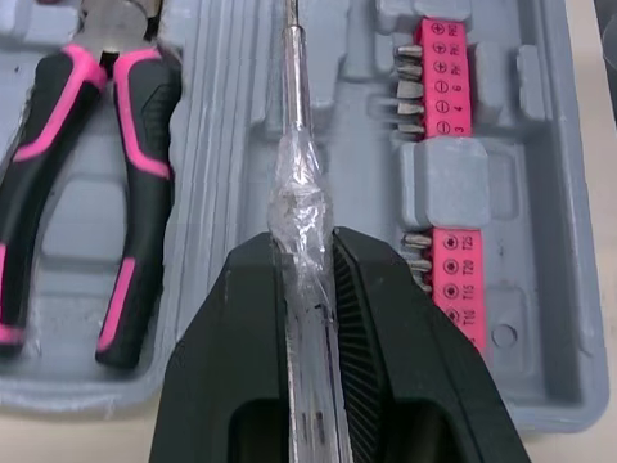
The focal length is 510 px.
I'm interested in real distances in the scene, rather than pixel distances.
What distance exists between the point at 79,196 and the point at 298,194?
0.095 m

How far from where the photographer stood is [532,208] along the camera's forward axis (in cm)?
18.0

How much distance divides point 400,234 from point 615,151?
93 millimetres

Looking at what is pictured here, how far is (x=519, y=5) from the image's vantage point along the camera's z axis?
0.197m

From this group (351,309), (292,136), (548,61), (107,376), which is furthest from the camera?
(548,61)

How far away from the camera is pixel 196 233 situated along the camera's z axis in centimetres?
15.7

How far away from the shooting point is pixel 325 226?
0.097 metres

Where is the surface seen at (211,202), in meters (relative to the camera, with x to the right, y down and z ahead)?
(-0.031, -0.009, 0.159)

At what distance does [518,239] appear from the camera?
0.584 feet

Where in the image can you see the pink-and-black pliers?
(142, 163)

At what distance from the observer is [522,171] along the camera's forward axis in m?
0.184

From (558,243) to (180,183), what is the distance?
12.3 cm

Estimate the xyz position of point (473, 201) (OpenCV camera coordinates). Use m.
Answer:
(0.052, -0.010, 0.165)

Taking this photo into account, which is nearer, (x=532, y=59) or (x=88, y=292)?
(x=88, y=292)

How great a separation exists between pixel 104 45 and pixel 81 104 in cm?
2.4

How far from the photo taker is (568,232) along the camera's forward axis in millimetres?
166

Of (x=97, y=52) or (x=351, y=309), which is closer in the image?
(x=351, y=309)

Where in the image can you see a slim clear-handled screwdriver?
(293, 115)

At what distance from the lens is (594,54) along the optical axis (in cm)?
20.3
